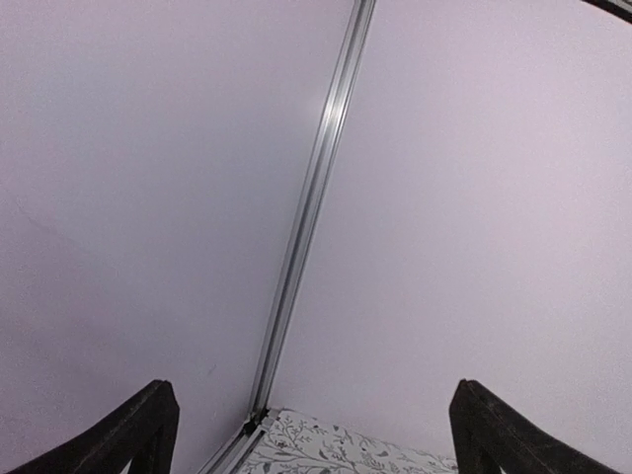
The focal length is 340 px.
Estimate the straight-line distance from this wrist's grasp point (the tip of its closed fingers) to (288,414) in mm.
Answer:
591

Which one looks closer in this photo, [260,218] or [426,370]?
[260,218]

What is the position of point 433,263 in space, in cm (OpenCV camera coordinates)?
(19.6, 5.0, 52.7)

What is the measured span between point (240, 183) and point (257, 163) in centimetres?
3.7

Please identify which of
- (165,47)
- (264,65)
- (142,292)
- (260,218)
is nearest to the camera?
(165,47)

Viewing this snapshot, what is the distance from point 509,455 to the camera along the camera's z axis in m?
0.057

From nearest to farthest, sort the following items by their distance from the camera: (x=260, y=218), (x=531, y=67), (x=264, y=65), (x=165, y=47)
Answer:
(x=165, y=47)
(x=264, y=65)
(x=260, y=218)
(x=531, y=67)

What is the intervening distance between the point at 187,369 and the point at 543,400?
24.25 inches

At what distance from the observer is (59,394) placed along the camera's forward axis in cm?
16.5

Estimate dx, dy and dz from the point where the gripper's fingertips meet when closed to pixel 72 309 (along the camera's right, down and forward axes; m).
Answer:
(-0.152, -0.003, 0.078)

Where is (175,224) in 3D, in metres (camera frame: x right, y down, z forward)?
(-0.112, -0.006, 0.259)

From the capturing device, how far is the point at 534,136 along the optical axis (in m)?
0.463

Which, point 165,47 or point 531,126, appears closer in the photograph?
point 165,47

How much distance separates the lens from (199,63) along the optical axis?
0.221 metres

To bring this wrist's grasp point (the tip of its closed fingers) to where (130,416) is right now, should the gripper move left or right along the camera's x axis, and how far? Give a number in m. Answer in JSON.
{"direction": "left", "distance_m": 0.046}

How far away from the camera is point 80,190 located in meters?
0.159

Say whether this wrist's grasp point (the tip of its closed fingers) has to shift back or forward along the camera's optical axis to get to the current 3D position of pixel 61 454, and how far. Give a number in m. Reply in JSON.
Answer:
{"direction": "back", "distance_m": 0.047}

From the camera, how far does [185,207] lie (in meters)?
0.264

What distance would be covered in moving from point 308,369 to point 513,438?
586 millimetres

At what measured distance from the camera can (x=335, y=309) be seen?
578 mm

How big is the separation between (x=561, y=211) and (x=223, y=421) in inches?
26.09

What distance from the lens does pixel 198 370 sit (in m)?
0.362

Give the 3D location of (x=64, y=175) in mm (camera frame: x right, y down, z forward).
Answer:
(-134, -31, 146)

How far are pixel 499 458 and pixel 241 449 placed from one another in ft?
1.813

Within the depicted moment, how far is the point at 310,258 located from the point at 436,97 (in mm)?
350

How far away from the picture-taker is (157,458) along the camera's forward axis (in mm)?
76

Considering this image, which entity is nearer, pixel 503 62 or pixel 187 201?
pixel 187 201
